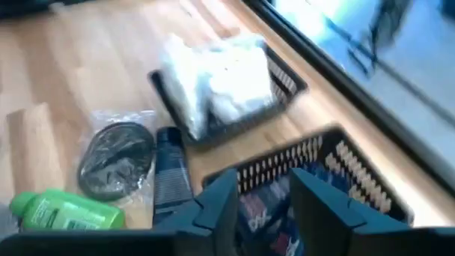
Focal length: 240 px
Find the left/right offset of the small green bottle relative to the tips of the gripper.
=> I'd say 185 mm to the left.
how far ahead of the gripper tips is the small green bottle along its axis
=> About 84 mm along the axis.
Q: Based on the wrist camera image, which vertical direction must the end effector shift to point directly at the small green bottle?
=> Should be down.
